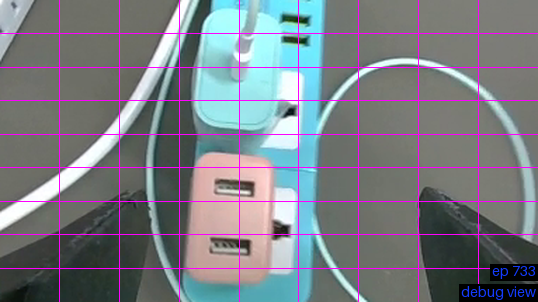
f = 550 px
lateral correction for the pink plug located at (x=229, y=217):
Left
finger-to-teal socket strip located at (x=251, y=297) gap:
0.072 m
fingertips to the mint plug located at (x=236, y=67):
0.051 m
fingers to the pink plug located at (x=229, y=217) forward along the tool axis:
0.007 m
